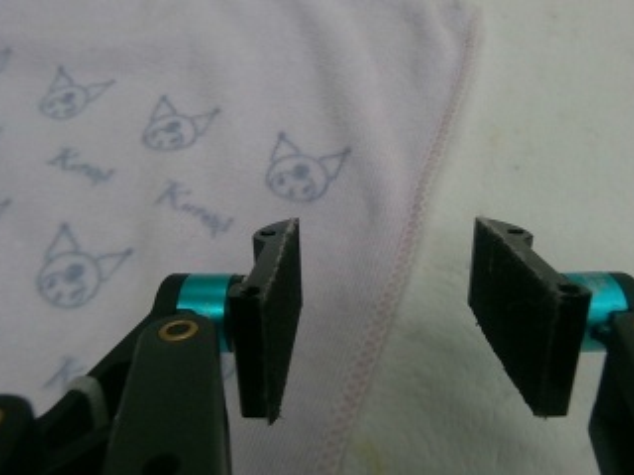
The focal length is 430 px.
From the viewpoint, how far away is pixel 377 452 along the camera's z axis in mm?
105

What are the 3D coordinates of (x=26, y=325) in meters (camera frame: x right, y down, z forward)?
(-0.088, 0.027, 0.136)

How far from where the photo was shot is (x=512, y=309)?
0.078 m

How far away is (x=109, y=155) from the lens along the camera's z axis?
16.3 centimetres

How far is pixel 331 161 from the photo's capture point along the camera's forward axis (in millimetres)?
146

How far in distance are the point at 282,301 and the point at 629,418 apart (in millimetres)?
58

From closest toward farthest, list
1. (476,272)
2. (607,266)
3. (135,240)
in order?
(476,272) < (607,266) < (135,240)

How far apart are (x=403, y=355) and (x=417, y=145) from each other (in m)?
0.070

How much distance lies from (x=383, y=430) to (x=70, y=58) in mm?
195

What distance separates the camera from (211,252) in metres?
0.138

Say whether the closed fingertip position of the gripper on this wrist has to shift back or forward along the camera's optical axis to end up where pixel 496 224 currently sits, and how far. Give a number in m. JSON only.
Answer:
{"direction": "back", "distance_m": 0.022}

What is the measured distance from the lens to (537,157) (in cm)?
13.5

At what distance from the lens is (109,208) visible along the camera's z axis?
0.497ft

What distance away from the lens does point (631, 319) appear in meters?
0.065

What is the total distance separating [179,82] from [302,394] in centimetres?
13.1

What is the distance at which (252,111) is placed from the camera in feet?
0.531

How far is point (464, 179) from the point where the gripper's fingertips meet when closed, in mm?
47

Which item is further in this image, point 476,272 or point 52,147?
point 52,147

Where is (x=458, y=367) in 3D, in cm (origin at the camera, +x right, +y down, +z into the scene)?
(3.7, 3.4, 11.1)

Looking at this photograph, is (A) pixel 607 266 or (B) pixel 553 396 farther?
(A) pixel 607 266

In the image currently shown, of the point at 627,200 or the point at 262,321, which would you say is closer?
the point at 262,321

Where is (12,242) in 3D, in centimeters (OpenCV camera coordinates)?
(-10.3, 0.2, 15.2)

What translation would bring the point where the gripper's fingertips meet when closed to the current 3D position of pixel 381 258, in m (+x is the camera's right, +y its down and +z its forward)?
(0.004, 0.000, 0.016)

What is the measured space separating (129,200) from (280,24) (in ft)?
0.315

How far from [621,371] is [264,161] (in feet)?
0.392

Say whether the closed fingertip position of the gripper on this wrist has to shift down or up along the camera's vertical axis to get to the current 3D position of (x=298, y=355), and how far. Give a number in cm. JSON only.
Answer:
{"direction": "down", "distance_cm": 2.6}

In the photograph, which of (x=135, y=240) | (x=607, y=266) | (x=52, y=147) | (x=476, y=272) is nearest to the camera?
(x=476, y=272)
